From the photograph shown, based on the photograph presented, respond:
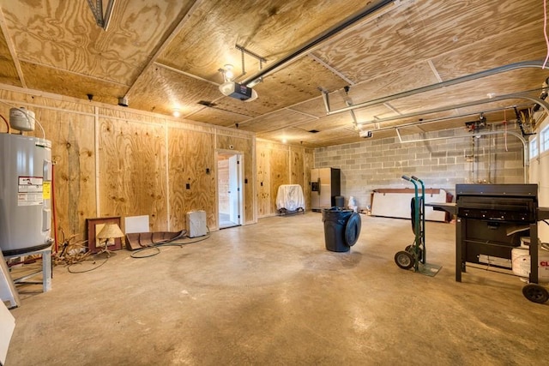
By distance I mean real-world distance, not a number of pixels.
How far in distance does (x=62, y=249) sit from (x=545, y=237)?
7310mm

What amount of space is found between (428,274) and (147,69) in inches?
165

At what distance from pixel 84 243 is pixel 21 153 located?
1.96 m

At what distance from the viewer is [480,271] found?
280cm

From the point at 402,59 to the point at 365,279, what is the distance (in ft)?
8.42

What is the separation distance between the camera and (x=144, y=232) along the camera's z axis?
4223 millimetres

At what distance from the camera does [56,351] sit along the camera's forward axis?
1.56 m

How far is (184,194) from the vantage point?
4887 millimetres

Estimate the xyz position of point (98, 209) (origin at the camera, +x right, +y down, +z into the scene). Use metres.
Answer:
(-3.02, 0.46, 3.86)

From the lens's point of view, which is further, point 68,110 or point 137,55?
point 68,110

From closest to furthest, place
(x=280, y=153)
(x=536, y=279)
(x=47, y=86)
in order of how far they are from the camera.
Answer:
(x=536, y=279) < (x=47, y=86) < (x=280, y=153)

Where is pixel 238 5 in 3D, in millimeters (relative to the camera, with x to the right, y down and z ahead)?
(-281, -1401, 1776)

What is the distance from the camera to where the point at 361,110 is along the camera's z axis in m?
4.46

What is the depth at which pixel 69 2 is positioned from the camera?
5.73 feet

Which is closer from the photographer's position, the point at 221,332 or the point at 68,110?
the point at 221,332

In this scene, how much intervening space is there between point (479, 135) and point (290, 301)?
5.48 metres

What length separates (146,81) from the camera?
121 inches

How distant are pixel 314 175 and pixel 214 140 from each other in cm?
440

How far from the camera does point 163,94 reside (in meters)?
3.54

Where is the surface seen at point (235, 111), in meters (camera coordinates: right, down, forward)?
(-0.77, -1.41, 4.47)

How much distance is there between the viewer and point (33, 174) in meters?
2.38

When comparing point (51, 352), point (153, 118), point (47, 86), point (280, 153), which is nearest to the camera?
point (51, 352)

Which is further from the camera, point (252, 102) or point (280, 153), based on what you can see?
point (280, 153)
